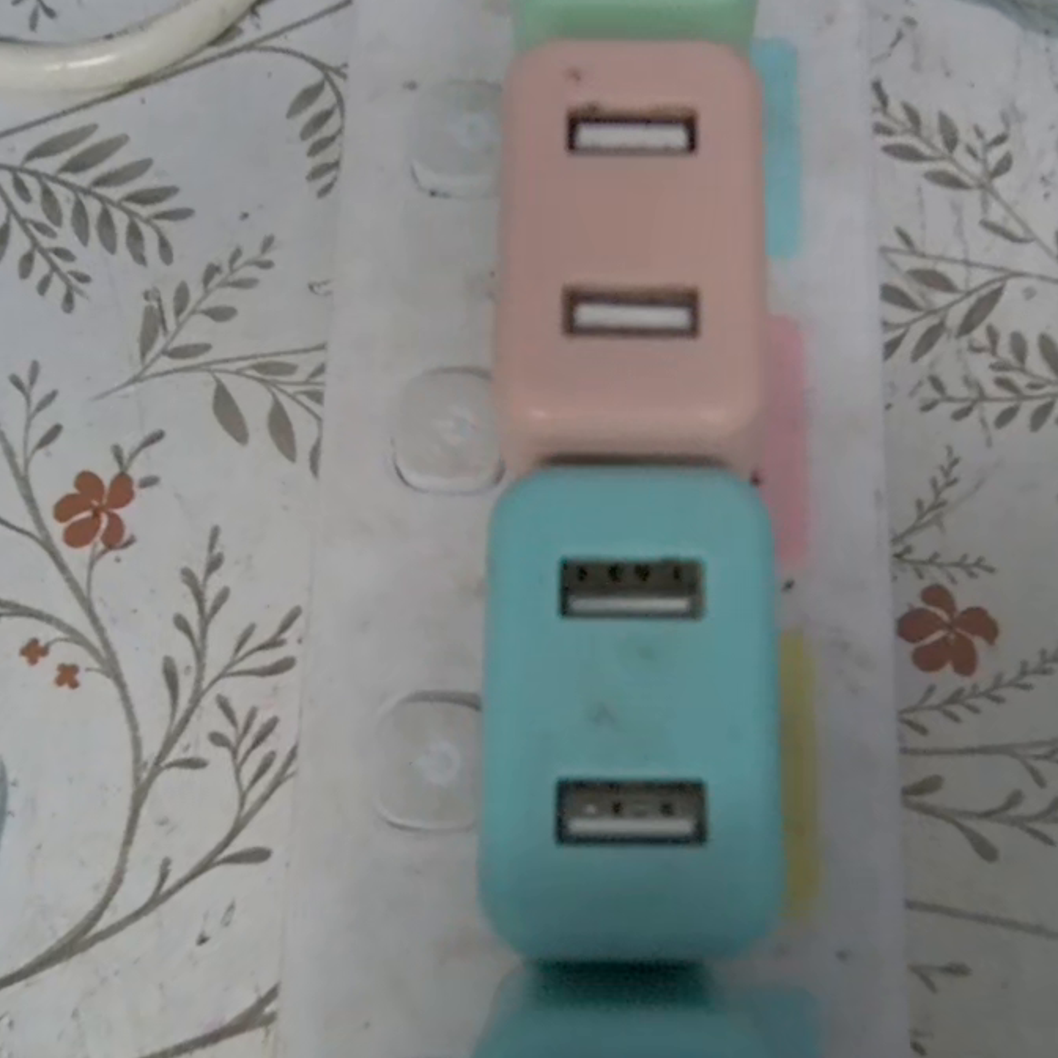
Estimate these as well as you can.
Suppose the white power strip is rotated so it points at the free pink socket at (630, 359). Does it then point right or left in the camera's view?
Right
If the camera photo were rotated 180 degrees, which side of the free pink socket would the white power strip appear on: right or left?
Right
